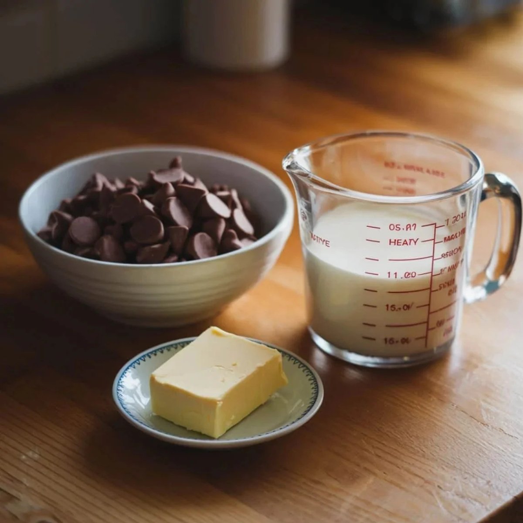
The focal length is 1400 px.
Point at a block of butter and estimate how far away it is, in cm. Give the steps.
Pixel: (216, 382)
Opposite edges: (151, 403), (280, 360)
Size in the image = √((280 − 151)² + (403 − 360)²) = 136 px
Real size ≈ 6.6 cm
Distance = focal length × real size / size in the image = 1400 × 6.6 / 136 = 67.9 cm
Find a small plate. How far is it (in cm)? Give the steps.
Pixel: (242, 433)
Opposite edges: (112, 395), (318, 406)
Size in the image = √((318 − 112)² + (406 − 395)²) = 206 px
Real size ≈ 10.1 cm
Distance = focal length × real size / size in the image = 1400 × 10.1 / 206 = 68.6 cm
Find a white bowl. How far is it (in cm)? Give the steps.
Pixel: (161, 280)
Opposite edges: (29, 244), (288, 233)
Size in the image = √((288 − 29)² + (244 − 233)²) = 259 px
Real size ≈ 14.0 cm
Distance = focal length × real size / size in the image = 1400 × 14.0 / 259 = 75.7 cm
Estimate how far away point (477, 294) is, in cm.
76.3
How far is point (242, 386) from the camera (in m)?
0.673
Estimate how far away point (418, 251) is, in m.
0.705
